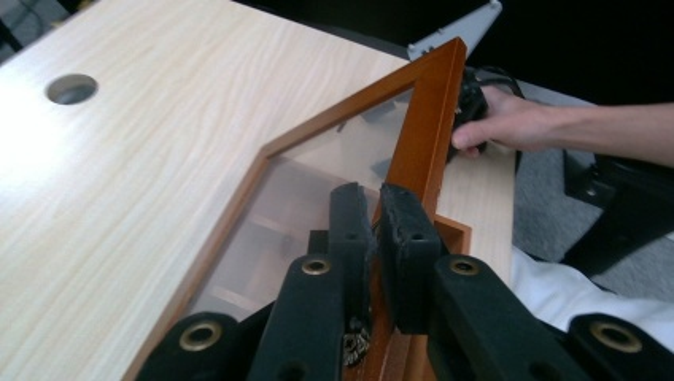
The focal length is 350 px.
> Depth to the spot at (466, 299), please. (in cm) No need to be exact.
6
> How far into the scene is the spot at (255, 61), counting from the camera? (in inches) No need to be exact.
18
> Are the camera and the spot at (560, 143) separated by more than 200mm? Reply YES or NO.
YES
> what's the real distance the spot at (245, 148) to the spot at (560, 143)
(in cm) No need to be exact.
33
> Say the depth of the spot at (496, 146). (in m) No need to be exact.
0.44
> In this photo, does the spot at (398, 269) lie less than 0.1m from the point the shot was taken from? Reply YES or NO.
YES
